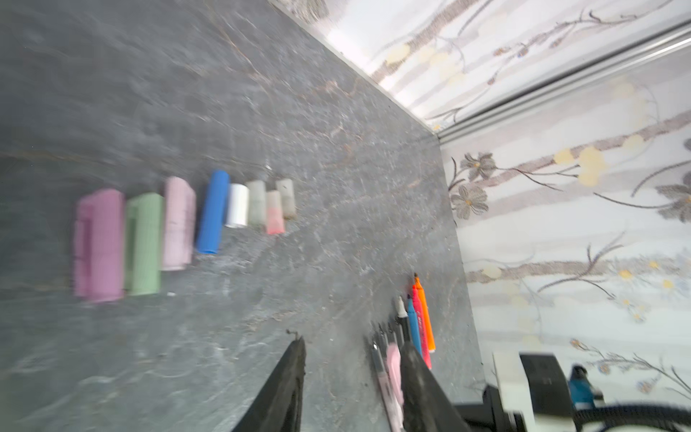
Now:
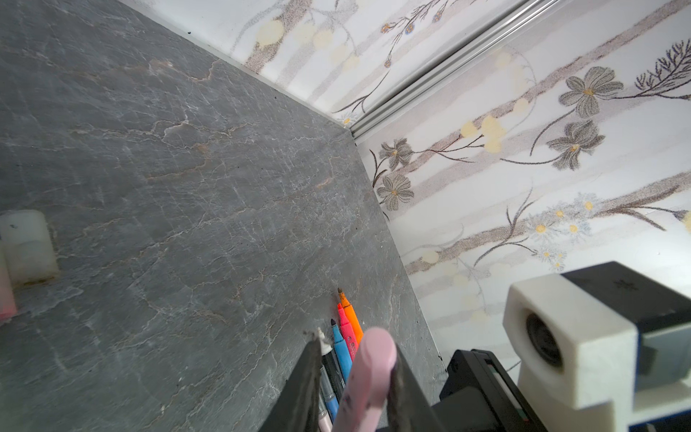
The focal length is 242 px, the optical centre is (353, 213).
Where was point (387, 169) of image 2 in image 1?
[465, 178]
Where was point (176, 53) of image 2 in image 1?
[338, 73]
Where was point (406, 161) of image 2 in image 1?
[487, 175]
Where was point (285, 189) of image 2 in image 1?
[389, 184]
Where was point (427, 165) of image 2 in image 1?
[508, 183]
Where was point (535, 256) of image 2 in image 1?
[612, 301]
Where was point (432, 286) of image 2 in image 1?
[488, 299]
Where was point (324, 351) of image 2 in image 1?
[401, 315]
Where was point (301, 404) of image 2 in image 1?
on the gripper
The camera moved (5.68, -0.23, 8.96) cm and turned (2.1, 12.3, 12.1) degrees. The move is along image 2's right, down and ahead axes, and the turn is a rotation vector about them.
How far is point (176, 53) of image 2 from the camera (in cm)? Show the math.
In image 1: (338, 73)
Lens distortion: small, but non-square pixels can throw off triangulation
Depth by eye ≈ 26.7 cm
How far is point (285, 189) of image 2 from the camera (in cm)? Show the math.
In image 1: (389, 184)
Lens distortion: small
With the camera's turn undone = (389, 184) rotated by (-2.1, -12.3, -12.1) degrees = (331, 192)
Parallax in x = 331 − 285 = 46 px
Pixels from centre = 331 − 353 = -22 px
Depth = (focal length × move right − pixels from centre × move ahead) ÷ parallax = (242 × 5.68 − (-22) × 8.96) ÷ 46 = (1374.56 − (-197.12)) ÷ 46 = 1571.68 ÷ 46 = 34.2 cm
